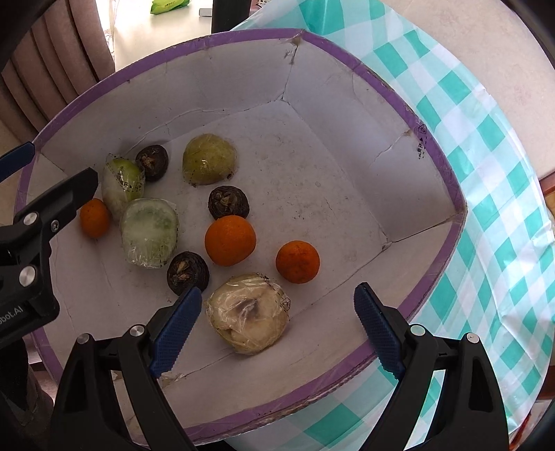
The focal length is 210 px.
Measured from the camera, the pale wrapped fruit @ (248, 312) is 15 cm away.
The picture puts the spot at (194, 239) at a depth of 20 cm.
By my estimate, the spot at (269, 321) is 15 cm from the camera.
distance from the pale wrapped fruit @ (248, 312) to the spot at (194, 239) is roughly 9 cm
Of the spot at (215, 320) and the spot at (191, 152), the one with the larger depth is the spot at (191, 152).
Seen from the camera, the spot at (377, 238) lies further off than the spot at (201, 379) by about 9 cm.
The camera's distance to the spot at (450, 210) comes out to 14 cm.
